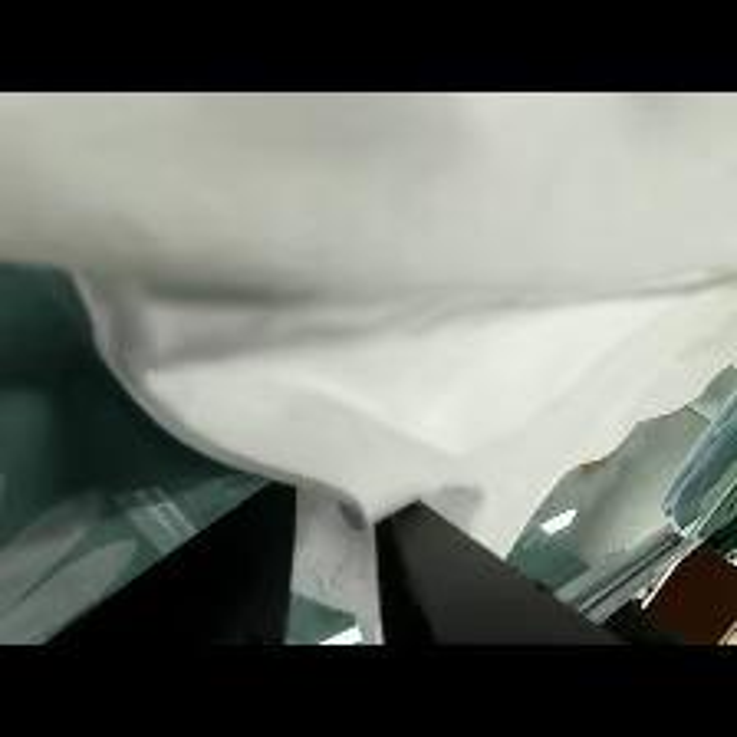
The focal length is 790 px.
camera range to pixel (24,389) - 10.9 cm
